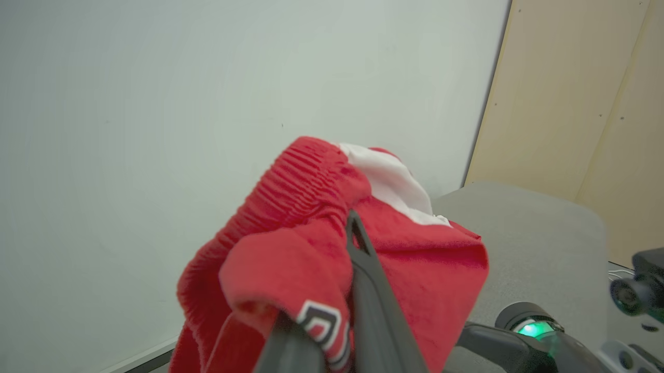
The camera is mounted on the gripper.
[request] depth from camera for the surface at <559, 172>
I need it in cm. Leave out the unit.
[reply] 112.4
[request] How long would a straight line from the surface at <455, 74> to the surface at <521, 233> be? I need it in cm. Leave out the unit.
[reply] 81.4
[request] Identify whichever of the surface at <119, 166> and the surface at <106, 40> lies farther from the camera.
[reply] surface at <119, 166>
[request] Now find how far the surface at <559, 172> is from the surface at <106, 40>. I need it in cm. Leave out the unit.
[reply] 160.7
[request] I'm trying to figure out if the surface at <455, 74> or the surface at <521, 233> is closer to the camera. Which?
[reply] surface at <521, 233>
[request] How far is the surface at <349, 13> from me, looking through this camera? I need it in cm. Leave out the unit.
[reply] 69.2
